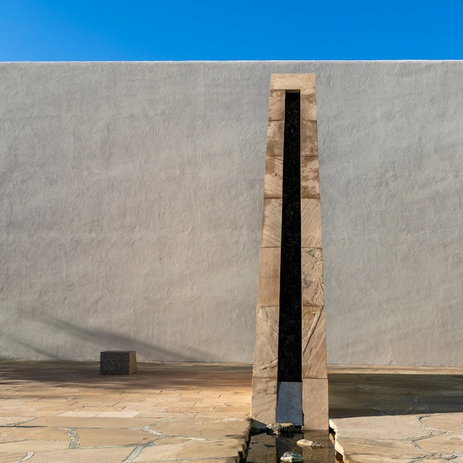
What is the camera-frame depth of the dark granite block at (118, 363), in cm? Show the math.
Edge pixels: (99, 364), (136, 364)
Physical size across the line of sight ≈ 37.0 cm
Size in pixels = 136 - 99 = 37 px
Focal length ≈ 670 px
Depth = focal length × physical size / size in pixels = 670 × 37.0 / 37 = 670.0 cm
